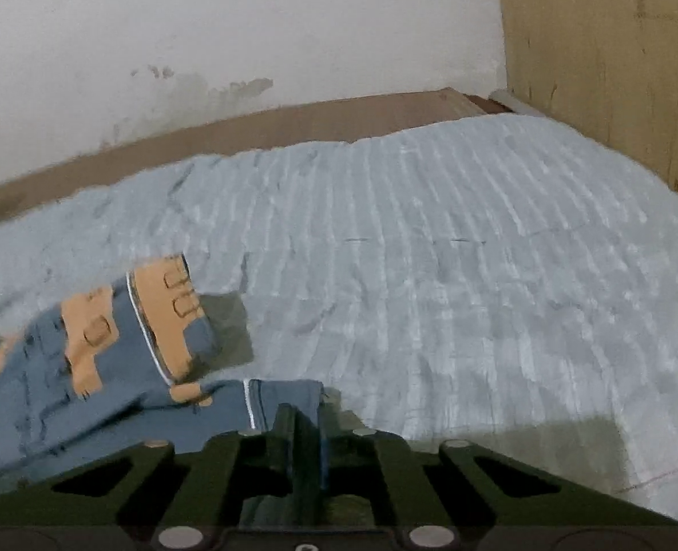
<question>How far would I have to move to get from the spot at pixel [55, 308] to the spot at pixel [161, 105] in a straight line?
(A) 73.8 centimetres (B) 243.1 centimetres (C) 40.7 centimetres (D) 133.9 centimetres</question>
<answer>D</answer>
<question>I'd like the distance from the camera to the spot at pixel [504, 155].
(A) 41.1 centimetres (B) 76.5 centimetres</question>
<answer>A</answer>
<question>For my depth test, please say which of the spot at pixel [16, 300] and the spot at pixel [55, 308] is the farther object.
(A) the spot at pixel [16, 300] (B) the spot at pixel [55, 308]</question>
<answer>A</answer>
